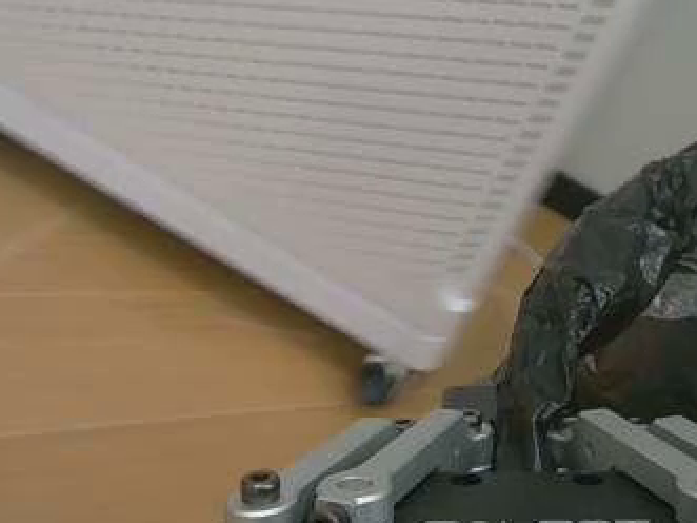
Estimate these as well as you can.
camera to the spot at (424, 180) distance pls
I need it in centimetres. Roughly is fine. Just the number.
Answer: 65
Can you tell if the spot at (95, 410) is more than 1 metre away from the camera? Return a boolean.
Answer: false
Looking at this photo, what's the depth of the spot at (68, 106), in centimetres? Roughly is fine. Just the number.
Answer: 78
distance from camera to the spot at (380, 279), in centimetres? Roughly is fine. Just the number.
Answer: 72
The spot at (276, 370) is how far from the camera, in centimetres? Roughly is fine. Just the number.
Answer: 77
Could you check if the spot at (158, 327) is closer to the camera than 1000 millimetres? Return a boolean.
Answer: true
